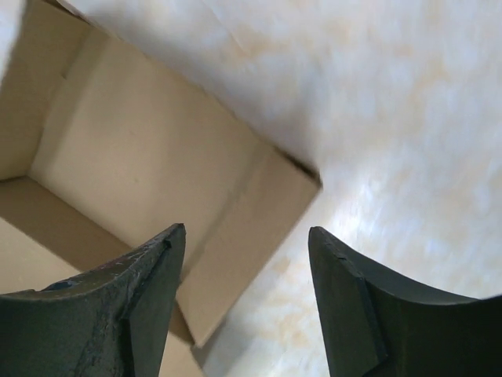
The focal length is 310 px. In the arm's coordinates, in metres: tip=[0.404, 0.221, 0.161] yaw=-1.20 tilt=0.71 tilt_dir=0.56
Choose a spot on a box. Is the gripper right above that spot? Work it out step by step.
Box: at (119, 151)
Going straight down, the gripper lands at: (268, 188)
Gap right in the picture ≈ -0.151 m
Gap up in the picture ≈ 0.030 m
Picture right, in the arm's axes = (cos(yaw), sin(yaw)) = (cos(-1.20), sin(-1.20)) = (0.362, -0.932)
Picture up, in the arm's axes = (-sin(yaw), cos(yaw)) = (0.932, 0.362)
Move = gap right × picture right + gap up × picture up = -0.151 × (0.362, -0.932) + 0.030 × (0.932, 0.362) = (-0.027, 0.152) m
Goal = tip + move = (0.404, 0.221) + (-0.027, 0.152) = (0.377, 0.373) m
Length of the move = √((-0.027)² + 0.152²) = 0.154 m
Lined up (within 0.02 m)? 0.154 ≥ 0.02, so no
